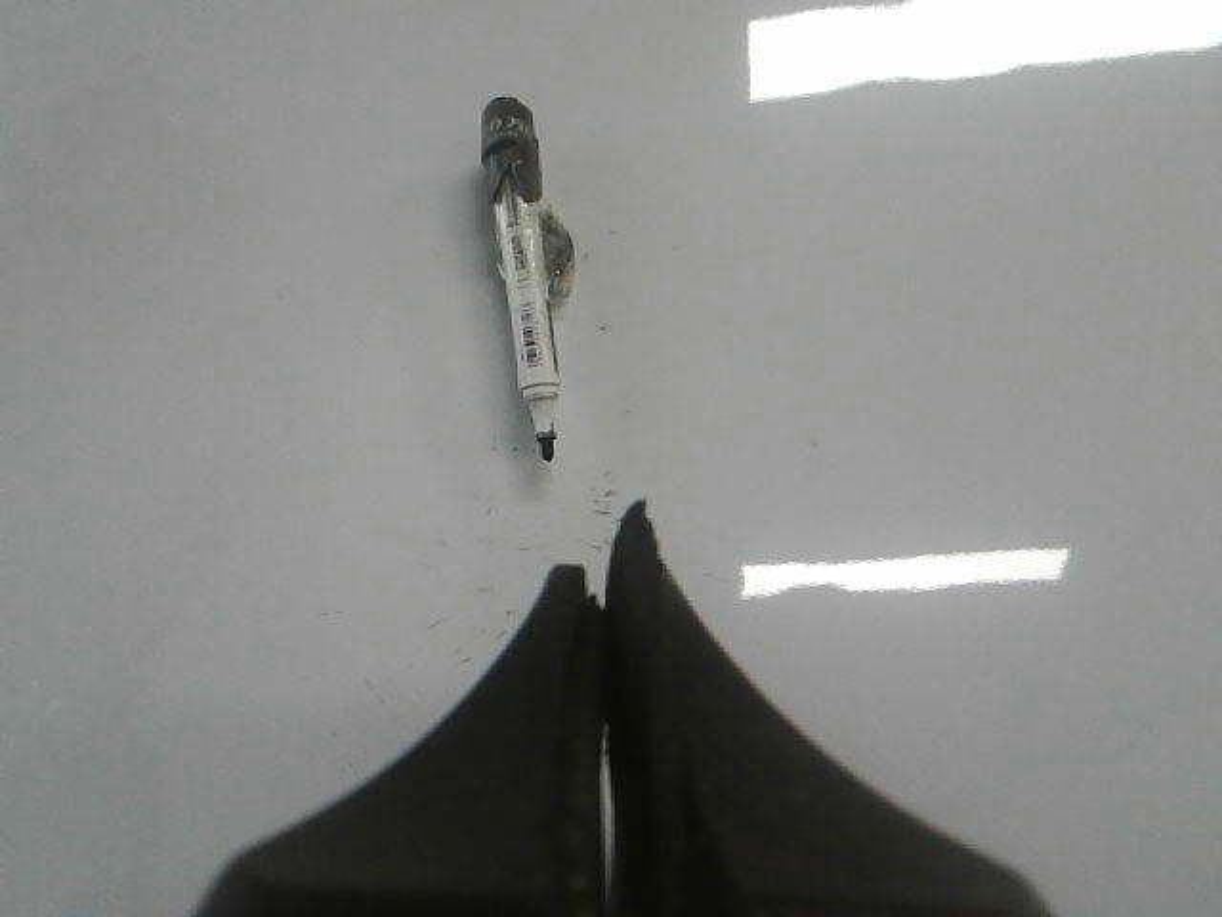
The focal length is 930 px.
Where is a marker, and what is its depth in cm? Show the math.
Pixel: (510, 144)
Edges: (501, 97), (554, 441)
Span in pixels = √((554 − 501)² + (441 − 97)²) = 348 px
Real span ≈ 12.5 cm
Distance from the camera = focal length × real span ÷ span in pixels = 930 × 12.5 ÷ 348 = 33.4 cm
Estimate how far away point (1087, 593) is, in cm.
32.1
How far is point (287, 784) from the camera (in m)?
0.327
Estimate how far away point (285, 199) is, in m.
0.380
